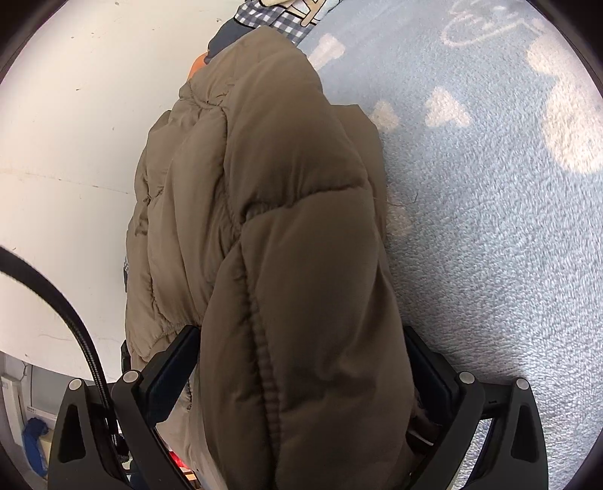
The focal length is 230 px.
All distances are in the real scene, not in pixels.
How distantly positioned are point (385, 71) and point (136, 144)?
1148 millimetres

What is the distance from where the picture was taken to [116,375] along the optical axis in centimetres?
75.7

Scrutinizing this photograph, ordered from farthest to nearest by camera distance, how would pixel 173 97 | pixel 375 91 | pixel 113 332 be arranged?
pixel 113 332
pixel 173 97
pixel 375 91

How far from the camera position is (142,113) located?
0.667m

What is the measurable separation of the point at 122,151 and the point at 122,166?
0.337 feet

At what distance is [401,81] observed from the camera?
4.22 inches

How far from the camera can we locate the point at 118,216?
1.028 meters

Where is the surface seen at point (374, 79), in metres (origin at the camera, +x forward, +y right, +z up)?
(0.127, 0.057, 0.133)

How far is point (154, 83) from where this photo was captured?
1.824 feet

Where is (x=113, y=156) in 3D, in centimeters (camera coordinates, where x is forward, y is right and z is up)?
(81.9, -93.6, 52.1)

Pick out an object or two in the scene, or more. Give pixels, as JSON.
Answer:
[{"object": "blue blanket", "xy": [490, 264]}, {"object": "black cable", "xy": [75, 320]}, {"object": "jacket", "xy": [264, 170]}]

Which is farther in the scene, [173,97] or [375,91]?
[173,97]

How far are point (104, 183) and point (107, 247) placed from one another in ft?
1.238

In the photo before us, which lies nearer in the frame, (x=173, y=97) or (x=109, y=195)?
(x=173, y=97)

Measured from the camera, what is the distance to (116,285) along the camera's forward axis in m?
0.937

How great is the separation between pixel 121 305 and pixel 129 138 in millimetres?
822

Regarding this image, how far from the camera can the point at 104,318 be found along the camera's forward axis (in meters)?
0.832

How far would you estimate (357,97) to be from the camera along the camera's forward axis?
5.62 inches
